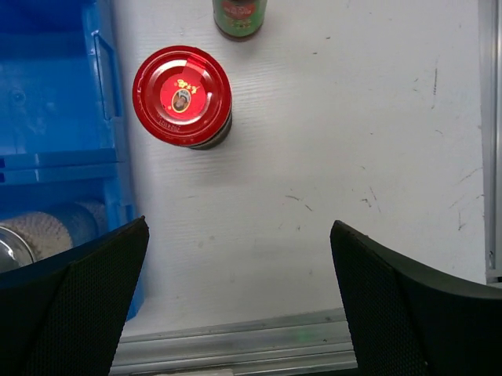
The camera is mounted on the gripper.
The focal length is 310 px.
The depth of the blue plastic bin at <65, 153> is 9.5 in.
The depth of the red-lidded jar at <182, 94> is 8.0 in.
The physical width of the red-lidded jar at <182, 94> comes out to 2.5 in.
